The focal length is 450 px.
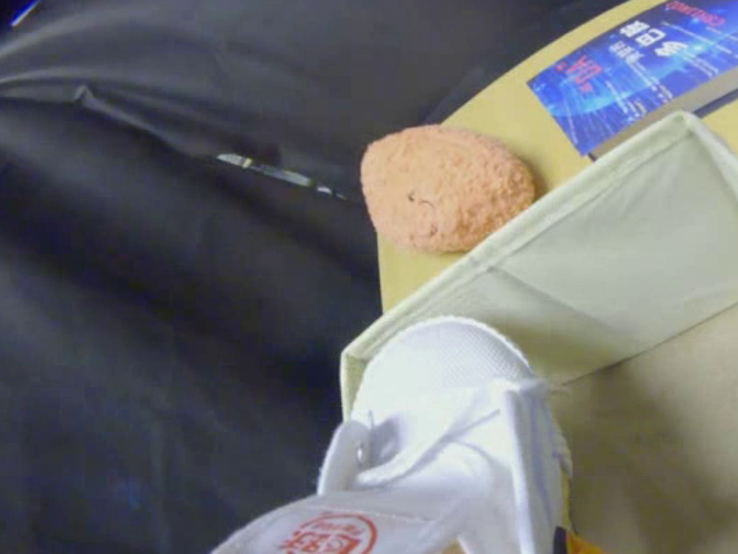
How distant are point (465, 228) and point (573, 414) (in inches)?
7.83

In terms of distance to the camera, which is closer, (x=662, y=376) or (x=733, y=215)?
(x=733, y=215)

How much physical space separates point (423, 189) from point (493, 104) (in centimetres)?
23.2

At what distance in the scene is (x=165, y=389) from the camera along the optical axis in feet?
1.695

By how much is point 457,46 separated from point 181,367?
62.2cm

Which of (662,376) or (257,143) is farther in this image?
(257,143)

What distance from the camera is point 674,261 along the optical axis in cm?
17.1

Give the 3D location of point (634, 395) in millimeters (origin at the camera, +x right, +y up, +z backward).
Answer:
(162, -81, -236)

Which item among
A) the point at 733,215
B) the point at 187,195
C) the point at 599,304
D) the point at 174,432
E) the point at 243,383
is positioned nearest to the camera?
the point at 733,215

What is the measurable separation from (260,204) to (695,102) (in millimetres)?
642

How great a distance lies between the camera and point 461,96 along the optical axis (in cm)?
68.2

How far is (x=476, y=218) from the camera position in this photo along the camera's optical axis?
1.226 ft

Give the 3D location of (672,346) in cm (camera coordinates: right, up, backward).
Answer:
(18.0, -4.3, -22.6)

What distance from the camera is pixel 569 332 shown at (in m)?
0.224

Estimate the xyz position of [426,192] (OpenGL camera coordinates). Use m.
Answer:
(0.047, 0.087, -0.402)

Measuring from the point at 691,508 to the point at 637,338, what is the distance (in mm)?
124

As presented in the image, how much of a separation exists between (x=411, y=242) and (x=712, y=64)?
326 millimetres

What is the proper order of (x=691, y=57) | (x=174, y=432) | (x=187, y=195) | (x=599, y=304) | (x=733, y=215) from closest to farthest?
(x=733, y=215), (x=599, y=304), (x=691, y=57), (x=174, y=432), (x=187, y=195)

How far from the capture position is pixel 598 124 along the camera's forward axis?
322 millimetres

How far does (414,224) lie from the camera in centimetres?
42.2

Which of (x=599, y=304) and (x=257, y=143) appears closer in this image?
(x=599, y=304)

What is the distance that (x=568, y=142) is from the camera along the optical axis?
393mm

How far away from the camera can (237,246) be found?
70.0cm
